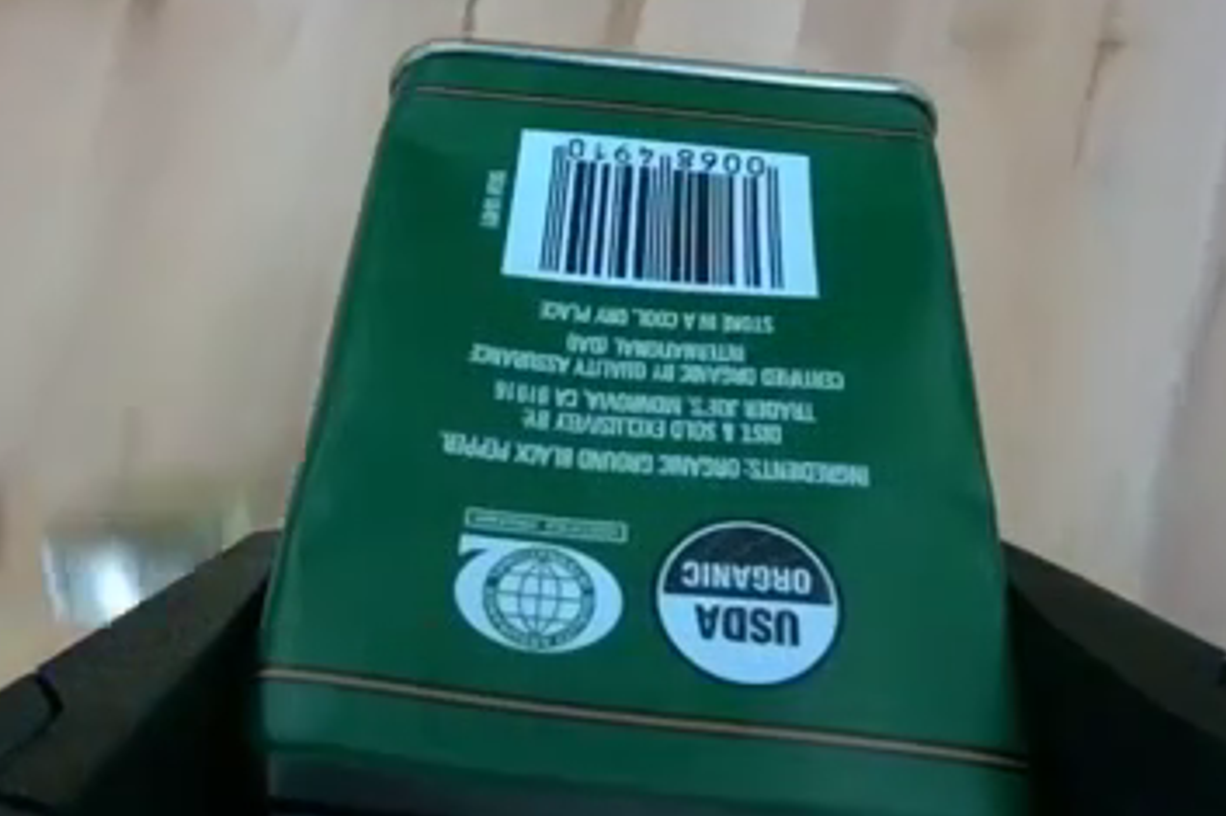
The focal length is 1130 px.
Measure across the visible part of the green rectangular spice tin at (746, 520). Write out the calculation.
Actual span ≈ 5.3 cm
Edge pixels: (301, 483), (993, 541)
Span in pixels = √((993 - 301)² + (541 - 483)²) = 694 px
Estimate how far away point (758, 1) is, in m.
0.309
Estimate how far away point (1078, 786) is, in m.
0.074
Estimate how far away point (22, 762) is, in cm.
6.3
